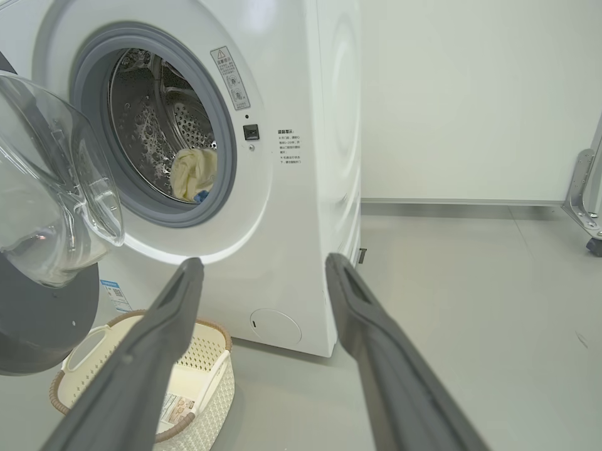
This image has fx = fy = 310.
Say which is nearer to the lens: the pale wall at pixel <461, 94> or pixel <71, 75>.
Between the pale wall at pixel <461, 94> and pixel <71, 75>, the lens is nearest to pixel <71, 75>.
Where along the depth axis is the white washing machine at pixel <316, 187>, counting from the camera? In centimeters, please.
The range from the camera to the white washing machine at pixel <316, 187> is 42.1 centimeters.
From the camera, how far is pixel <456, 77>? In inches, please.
The estimated depth of pixel <456, 77> from the camera is 34.5 inches.
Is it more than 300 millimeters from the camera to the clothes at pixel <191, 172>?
yes
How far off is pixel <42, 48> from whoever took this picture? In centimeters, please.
Pixel <42, 48> has a depth from the camera of 42.8 centimeters.
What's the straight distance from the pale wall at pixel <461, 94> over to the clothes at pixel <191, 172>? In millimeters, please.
The distance of the pale wall at pixel <461, 94> from the clothes at pixel <191, 172> is about 763 millimeters.
